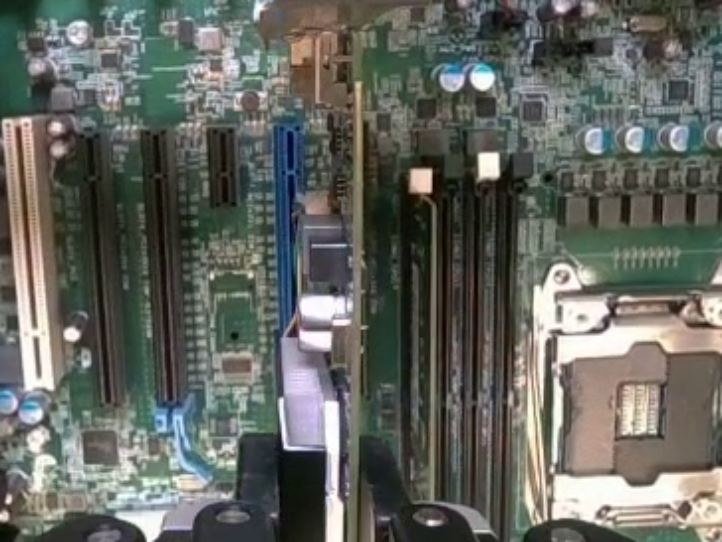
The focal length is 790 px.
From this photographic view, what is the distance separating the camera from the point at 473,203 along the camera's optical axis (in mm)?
250

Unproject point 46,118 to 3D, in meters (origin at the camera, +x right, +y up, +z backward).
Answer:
(-0.095, 0.046, -0.226)

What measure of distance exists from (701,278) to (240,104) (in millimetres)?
160

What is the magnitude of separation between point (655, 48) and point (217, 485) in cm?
19.9

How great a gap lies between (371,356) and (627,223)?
9.1 centimetres

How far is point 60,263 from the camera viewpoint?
242 mm

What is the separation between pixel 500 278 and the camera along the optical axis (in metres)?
0.259

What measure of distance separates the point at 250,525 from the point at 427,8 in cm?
17.5

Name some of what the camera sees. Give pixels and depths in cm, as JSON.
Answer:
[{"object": "gpu", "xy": [320, 328], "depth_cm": 16.5}, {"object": "empty CPU socket", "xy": [647, 411], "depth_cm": 27.9}]

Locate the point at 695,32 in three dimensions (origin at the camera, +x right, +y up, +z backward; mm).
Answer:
(103, 74, -251)

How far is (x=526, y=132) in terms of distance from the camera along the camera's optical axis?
252mm

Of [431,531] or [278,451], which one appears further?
[278,451]

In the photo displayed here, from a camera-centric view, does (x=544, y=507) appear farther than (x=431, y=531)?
Yes

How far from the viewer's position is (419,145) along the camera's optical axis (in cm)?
24.4

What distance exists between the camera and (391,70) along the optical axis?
24.2cm

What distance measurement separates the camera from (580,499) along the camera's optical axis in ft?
0.924

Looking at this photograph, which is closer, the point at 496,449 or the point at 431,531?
the point at 431,531

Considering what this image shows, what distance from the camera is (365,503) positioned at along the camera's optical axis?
0.140 meters
